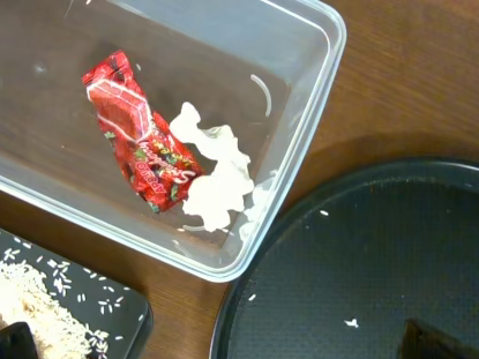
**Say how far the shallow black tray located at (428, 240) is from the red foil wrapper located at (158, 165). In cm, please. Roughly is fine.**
24 centimetres

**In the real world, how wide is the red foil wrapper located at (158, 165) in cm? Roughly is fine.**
5 centimetres

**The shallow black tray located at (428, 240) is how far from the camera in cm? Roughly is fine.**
33 centimetres

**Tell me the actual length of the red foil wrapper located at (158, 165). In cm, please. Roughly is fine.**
13 centimetres

